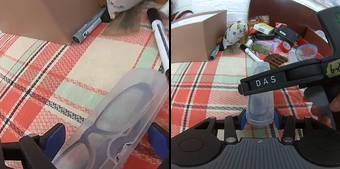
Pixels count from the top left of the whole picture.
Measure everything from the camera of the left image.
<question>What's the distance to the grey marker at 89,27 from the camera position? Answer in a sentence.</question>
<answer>The grey marker at 89,27 sits about 27.1cm away.</answer>
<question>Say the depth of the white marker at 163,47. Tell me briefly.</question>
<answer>Close to 19.0cm.</answer>
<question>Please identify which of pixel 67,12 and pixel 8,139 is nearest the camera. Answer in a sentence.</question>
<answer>I'd say pixel 8,139.</answer>
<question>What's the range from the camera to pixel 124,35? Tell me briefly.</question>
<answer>About 24.5cm from the camera.</answer>
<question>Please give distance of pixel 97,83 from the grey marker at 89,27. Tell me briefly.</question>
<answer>Close to 10.5cm.</answer>
